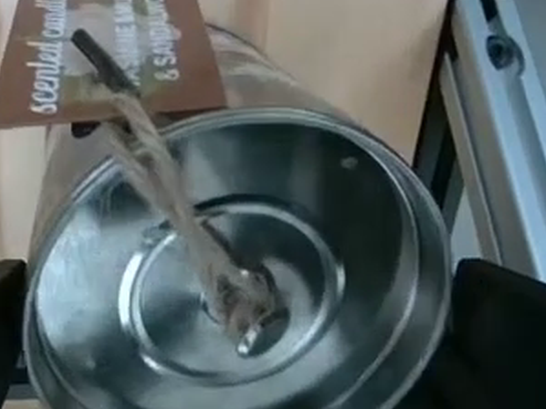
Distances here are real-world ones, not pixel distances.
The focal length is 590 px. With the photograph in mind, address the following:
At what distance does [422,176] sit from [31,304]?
147 mm

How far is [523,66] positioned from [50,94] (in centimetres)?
14.0

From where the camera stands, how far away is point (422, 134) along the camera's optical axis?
0.20 metres

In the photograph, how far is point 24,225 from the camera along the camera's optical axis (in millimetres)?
178

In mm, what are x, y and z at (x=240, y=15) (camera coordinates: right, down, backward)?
(-10, -55, -169)

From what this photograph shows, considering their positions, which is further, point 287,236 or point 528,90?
point 528,90

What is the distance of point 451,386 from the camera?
0.18m

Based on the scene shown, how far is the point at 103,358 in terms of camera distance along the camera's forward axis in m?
0.11

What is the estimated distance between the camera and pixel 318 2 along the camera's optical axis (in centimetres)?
17.5

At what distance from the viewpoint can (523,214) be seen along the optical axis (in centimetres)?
16.4

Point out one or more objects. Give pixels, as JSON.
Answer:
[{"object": "shiny silver metal holder", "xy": [232, 318]}]

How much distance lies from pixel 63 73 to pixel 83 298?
4.2cm

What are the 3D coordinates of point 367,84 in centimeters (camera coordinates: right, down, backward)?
(2.9, -3.8, -19.0)

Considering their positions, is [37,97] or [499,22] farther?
[499,22]

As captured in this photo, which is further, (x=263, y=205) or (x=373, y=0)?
(x=373, y=0)

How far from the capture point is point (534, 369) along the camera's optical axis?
92 millimetres

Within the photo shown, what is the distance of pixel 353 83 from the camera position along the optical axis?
0.617 feet
